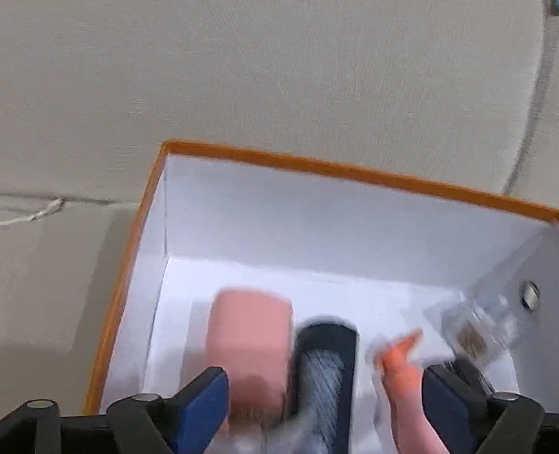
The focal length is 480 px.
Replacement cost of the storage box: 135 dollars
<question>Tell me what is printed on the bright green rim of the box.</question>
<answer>The rim is orange-brown, not green, and no print is visible on it.</answer>
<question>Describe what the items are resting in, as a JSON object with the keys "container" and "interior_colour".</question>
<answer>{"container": "open box", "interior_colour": "white"}</answer>
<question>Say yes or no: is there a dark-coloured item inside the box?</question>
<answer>Yes, there is.</answer>
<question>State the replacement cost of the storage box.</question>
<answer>135 dollars</answer>
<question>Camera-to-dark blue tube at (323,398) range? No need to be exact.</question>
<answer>~0.26 m</answer>
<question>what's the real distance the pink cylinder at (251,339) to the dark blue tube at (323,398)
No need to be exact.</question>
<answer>~0.06 m</answer>
